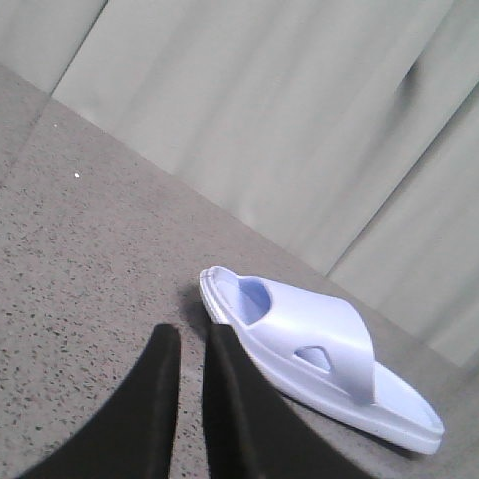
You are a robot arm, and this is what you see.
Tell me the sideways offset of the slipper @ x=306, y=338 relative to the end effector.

right by 7.8 centimetres

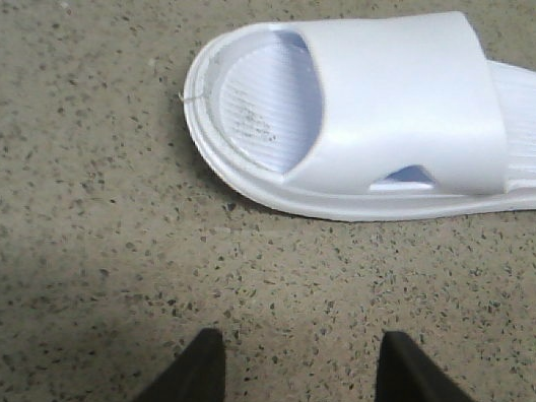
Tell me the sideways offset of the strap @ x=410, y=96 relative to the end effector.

right by 4.4 centimetres

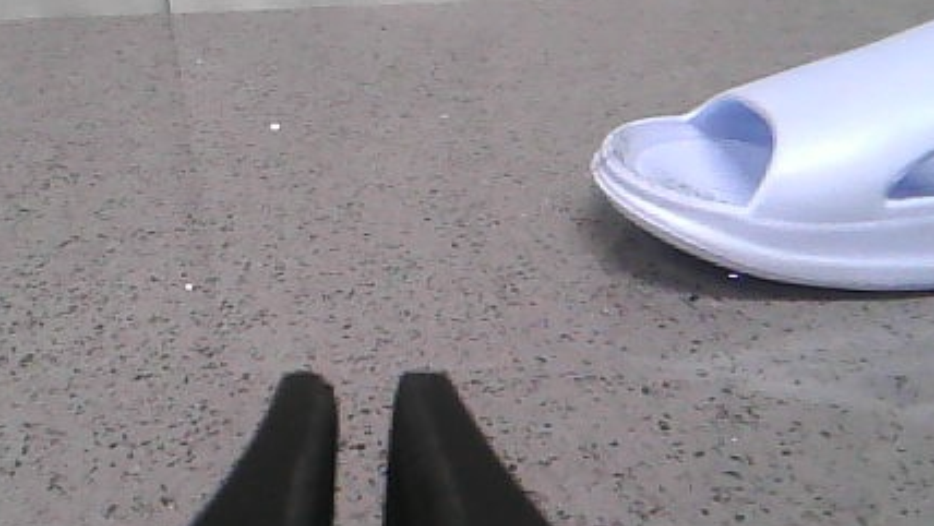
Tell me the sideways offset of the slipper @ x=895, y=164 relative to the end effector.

right by 15.0 centimetres

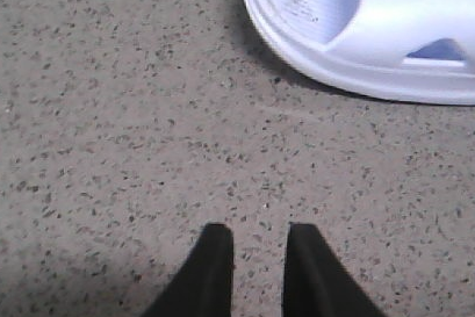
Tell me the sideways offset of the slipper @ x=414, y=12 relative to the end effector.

right by 6.9 centimetres

